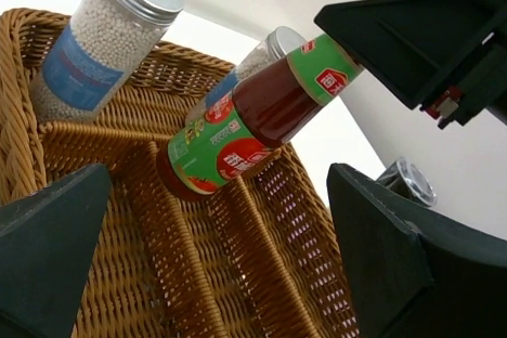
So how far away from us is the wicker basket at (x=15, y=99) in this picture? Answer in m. That's 0.275 m.
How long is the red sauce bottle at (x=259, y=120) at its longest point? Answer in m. Somewhere around 0.147 m.
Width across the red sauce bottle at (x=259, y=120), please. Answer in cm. About 4.6 cm, judging by the image.
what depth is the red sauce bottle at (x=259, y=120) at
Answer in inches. Its depth is about 10.0 in.
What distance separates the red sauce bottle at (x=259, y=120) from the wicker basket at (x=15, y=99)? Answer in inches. 6.3 in or so.
